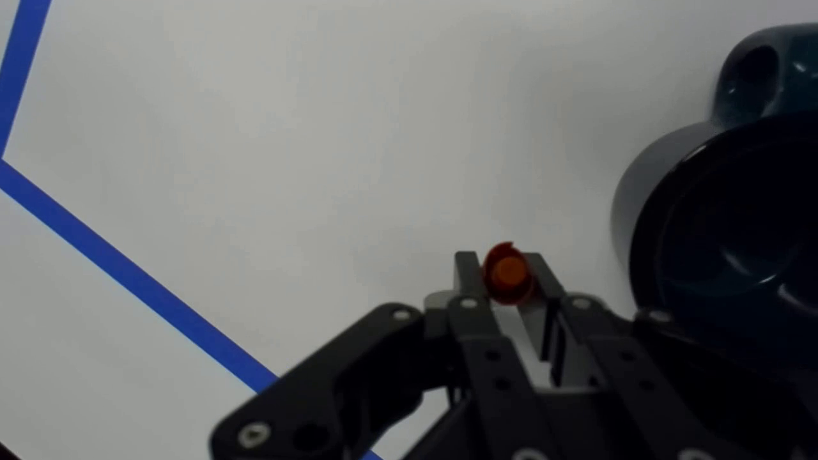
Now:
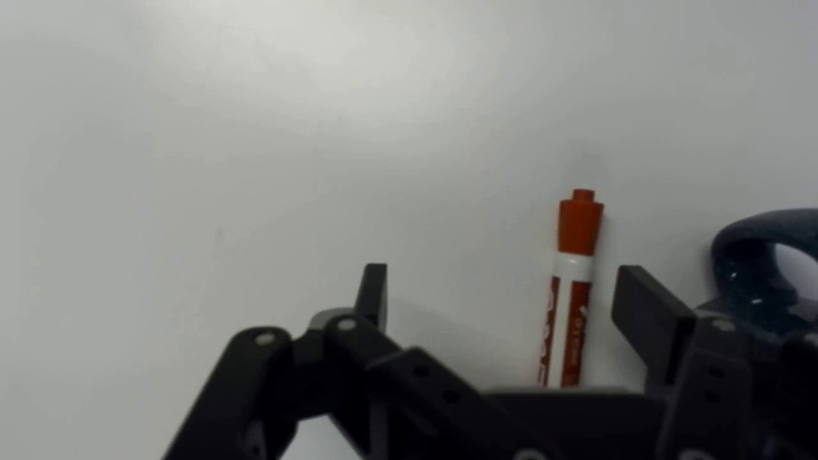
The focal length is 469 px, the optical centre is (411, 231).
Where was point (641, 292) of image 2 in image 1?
on the gripper
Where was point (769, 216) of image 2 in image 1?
[773, 27]
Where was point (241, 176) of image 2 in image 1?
out of view
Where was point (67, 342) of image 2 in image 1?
[192, 58]
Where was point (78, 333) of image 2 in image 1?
[200, 52]
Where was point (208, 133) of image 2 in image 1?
out of view
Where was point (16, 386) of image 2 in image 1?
[156, 85]
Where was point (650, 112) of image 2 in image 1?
out of view
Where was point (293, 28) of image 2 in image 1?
out of view
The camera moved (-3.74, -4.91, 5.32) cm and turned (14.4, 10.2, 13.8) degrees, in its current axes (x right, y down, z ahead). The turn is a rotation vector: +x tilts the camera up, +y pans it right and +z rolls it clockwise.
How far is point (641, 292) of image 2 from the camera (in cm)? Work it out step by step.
Match in image 1: it moves with the camera, so can't triangulate
Estimated depth ≈ 14.2 cm
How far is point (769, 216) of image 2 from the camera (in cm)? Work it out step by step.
Match in image 1: (773, 27)
Lens distortion: small
Without the rotation = (773, 27) rotated by (-14.4, -10.2, -13.8) degrees = (598, 112)
Parallax in x = 598 − 769 = -171 px
Pixels from centre = 598 − 411 = 187 px
Depth = (focal length × move right − pixels from centre × move ahead) ÷ parallax = (469 × (-3.74) − 187 × 5.32) ÷ (-171) = (-1754.06 − 994.84) ÷ (-171) = -2748.9 ÷ (-171) = 16.1 cm
